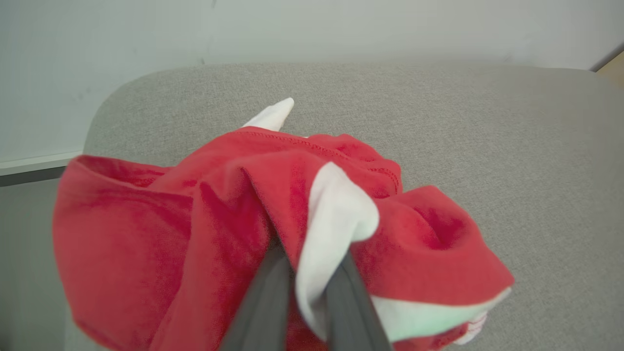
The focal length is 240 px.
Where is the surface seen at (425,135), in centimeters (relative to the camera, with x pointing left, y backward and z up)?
(-11.1, -22.9, 5.6)

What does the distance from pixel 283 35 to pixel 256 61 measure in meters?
0.06

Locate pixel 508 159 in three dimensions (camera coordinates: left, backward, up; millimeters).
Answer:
(-192, -226, 33)

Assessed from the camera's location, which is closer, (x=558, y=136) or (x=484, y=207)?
(x=484, y=207)

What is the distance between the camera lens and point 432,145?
0.22m

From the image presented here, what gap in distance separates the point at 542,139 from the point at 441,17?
0.26 metres

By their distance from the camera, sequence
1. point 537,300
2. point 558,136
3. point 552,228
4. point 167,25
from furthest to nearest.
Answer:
1. point 167,25
2. point 558,136
3. point 552,228
4. point 537,300

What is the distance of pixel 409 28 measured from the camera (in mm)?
379

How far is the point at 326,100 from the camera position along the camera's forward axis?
0.24 meters

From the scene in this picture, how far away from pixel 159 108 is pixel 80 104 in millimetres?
268

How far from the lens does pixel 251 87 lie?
244mm

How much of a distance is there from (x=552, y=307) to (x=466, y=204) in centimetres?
9.3

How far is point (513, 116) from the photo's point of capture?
0.26 m

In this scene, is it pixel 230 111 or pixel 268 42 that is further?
pixel 268 42

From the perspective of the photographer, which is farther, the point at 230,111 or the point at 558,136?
the point at 558,136

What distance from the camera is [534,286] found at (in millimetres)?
169

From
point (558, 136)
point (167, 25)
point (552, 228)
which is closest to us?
point (552, 228)

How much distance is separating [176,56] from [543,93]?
1.701 feet

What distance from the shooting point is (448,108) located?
25.6 centimetres

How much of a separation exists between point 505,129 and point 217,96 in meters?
0.30

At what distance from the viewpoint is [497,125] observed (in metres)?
0.25

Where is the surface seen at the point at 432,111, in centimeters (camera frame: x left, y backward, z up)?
(-12.8, -24.9, 8.6)

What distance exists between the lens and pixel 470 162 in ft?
0.71
